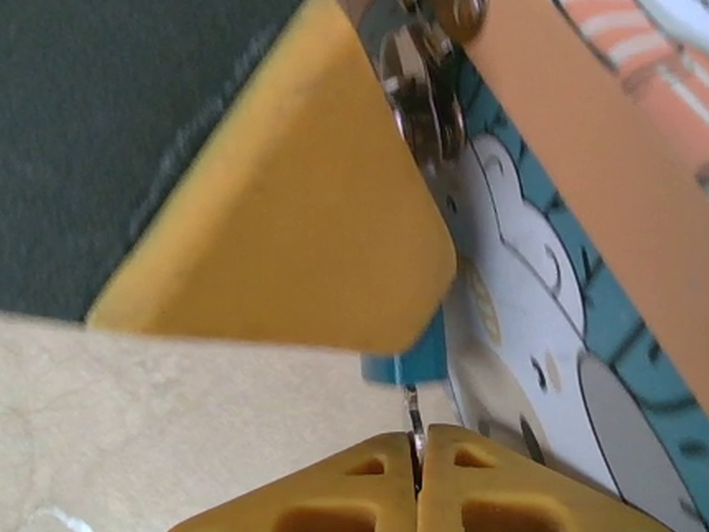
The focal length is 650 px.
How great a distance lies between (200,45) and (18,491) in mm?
181

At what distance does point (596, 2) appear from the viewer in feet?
0.198

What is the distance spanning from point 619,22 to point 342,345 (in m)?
0.044

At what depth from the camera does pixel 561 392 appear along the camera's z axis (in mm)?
77

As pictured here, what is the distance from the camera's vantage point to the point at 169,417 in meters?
0.190

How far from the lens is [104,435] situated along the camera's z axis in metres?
0.194

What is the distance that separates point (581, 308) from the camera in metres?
0.069

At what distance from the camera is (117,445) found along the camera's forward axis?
0.191 metres

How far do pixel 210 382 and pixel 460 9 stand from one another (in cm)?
14.3

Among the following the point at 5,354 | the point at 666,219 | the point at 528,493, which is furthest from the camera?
the point at 5,354

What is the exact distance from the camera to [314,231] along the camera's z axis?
0.207 feet

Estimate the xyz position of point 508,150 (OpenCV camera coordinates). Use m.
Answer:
(0.018, -0.014, 0.076)

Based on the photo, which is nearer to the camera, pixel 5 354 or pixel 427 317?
pixel 427 317

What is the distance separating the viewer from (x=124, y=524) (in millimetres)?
181

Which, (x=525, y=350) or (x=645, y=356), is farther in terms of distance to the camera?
(x=525, y=350)

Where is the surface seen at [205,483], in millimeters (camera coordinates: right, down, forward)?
(-39, 57, 179)

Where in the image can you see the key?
(413,438)
